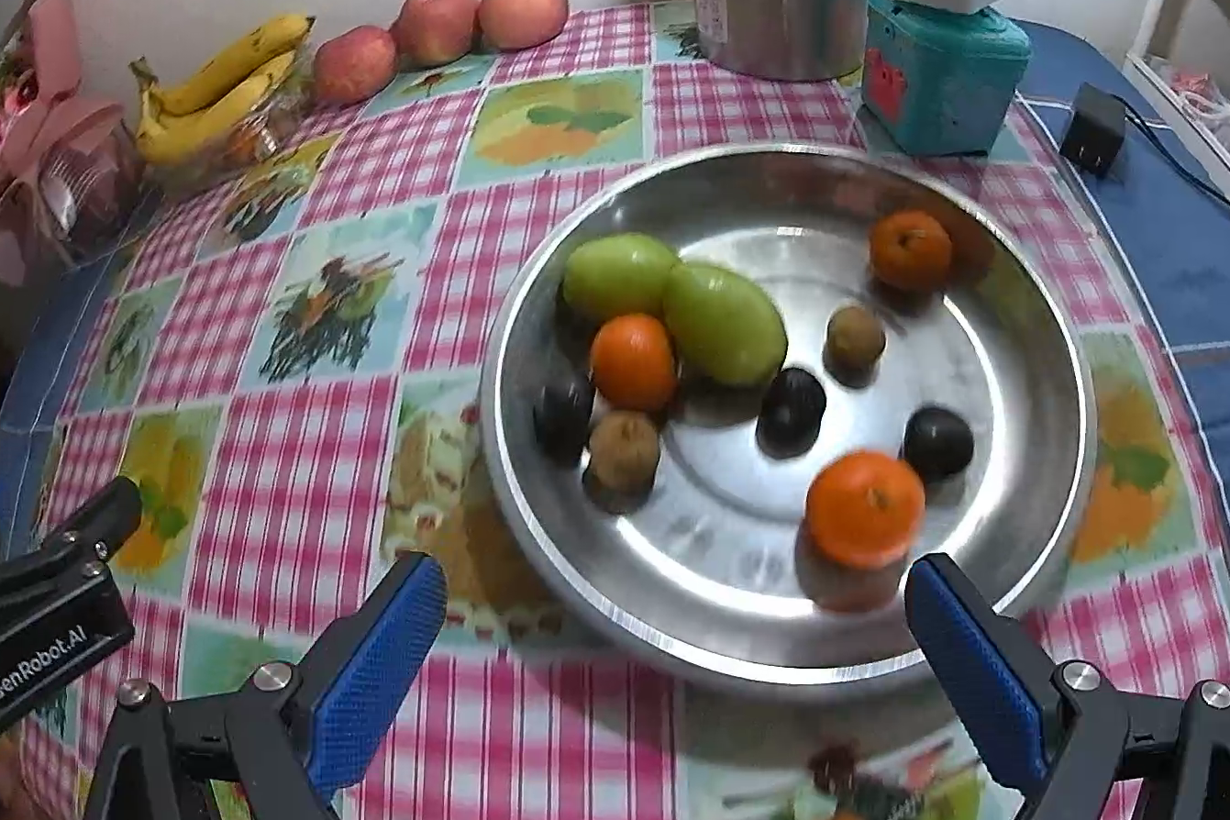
<question>Quick question, how long is the small dark fruit near <564, 403>?</question>
<answer>close to 31 millimeters</answer>
<question>60 millimeters of clearance, enough for the orange near <630, 358>?</question>
<answer>yes</answer>
<question>Width across the small dark fruit near <564, 403>, please.</question>
<answer>21 millimeters</answer>
